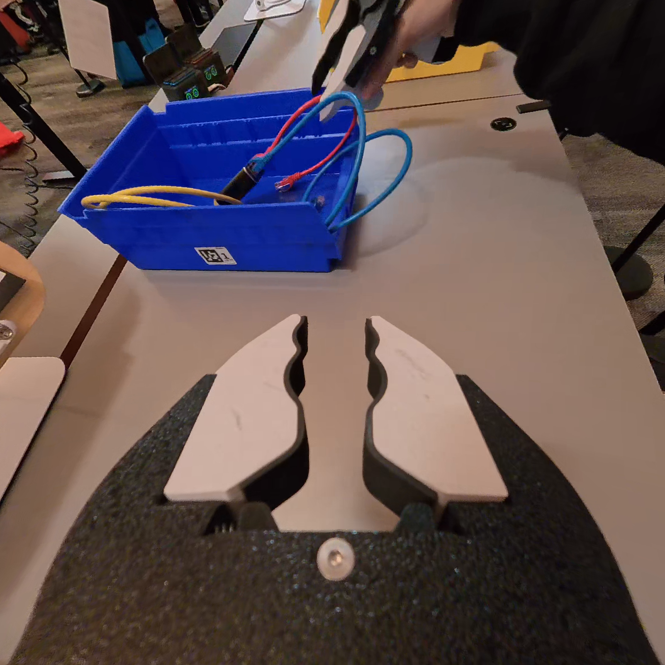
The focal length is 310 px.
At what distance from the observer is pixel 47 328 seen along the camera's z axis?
0.397 metres

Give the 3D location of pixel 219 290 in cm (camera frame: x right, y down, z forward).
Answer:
(-13.7, -5.0, 38.4)

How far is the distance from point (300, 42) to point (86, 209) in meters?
0.712

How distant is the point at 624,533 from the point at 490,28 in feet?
1.400

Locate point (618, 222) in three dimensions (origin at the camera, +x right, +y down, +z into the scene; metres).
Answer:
(1.143, -0.437, 1.243)

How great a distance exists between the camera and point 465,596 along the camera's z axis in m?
0.043

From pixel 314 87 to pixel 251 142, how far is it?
119 mm

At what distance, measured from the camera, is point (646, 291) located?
3.536ft

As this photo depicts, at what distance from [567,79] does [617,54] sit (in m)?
0.033

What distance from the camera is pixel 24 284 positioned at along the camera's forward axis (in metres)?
0.285

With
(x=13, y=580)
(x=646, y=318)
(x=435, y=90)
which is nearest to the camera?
(x=13, y=580)

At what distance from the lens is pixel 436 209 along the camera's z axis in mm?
396

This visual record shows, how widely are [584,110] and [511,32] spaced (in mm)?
97

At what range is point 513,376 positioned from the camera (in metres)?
0.272

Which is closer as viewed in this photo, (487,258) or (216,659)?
(216,659)

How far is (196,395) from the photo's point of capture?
85 mm

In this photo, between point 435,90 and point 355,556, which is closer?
point 355,556

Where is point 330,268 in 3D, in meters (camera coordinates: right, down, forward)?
(-0.002, -0.075, 0.373)

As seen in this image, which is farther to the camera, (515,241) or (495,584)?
(515,241)

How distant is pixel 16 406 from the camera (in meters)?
0.339

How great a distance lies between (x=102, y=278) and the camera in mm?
430

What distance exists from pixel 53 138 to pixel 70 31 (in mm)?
1199

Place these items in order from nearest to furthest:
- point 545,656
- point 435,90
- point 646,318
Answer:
point 545,656
point 435,90
point 646,318
